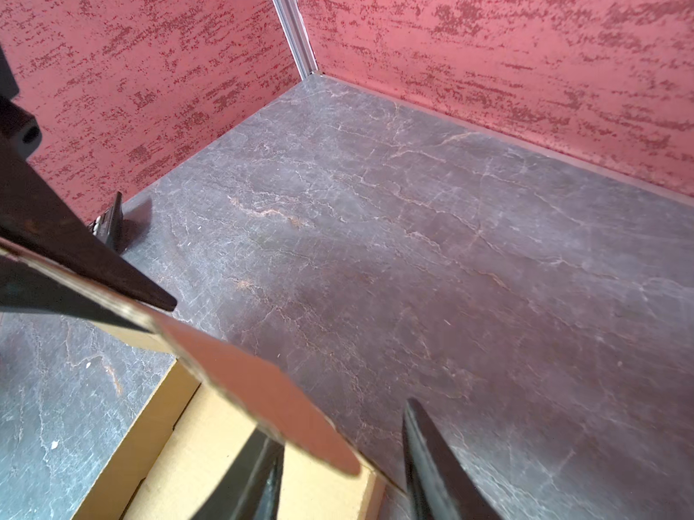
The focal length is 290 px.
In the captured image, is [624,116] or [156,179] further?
[156,179]

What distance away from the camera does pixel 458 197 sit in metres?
0.330

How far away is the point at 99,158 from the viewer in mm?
565

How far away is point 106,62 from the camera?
0.500m

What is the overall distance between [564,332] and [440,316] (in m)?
0.089

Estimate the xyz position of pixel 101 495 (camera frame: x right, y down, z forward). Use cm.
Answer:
(-19.3, 17.3, 22.8)

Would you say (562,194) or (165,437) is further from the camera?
(562,194)

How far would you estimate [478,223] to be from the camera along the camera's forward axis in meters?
0.304

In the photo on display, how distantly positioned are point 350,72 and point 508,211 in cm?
45.5

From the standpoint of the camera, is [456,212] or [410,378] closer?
[410,378]

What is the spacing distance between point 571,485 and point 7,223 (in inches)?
11.15

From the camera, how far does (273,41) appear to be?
0.635 m

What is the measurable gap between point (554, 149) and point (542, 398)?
268 millimetres

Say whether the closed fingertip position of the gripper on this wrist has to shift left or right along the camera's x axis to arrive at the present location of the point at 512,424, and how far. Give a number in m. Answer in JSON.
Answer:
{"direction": "right", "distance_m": 0.117}

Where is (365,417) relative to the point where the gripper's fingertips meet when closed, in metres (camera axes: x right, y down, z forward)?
(0.018, 0.068, 0.139)

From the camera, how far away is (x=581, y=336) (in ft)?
0.733

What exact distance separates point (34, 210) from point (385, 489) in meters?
0.235

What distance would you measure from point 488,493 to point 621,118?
1.062 ft

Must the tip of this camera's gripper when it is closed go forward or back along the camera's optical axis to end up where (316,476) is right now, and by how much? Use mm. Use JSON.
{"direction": "forward", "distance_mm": 125}

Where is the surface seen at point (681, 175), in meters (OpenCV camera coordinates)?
(0.302, -0.072, 0.271)

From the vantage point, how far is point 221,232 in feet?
1.397

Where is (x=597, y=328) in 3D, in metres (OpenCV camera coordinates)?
(0.185, 0.047, 0.223)

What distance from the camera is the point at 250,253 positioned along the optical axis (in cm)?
38.1

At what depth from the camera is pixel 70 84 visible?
48.9 cm

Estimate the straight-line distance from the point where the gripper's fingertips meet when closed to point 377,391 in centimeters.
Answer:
15.9

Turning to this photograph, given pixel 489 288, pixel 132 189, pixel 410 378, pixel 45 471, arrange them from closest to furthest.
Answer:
pixel 410 378 < pixel 489 288 < pixel 45 471 < pixel 132 189

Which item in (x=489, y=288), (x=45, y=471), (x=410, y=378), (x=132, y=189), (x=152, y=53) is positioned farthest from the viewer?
(x=132, y=189)
